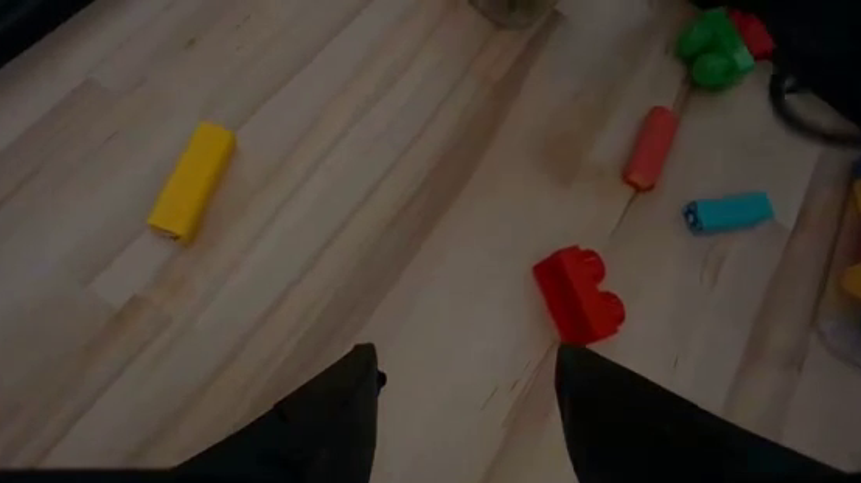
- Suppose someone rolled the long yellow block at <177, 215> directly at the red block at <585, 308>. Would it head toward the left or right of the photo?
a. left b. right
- b. right
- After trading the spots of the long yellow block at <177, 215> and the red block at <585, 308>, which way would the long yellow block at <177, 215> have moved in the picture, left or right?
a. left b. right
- b. right
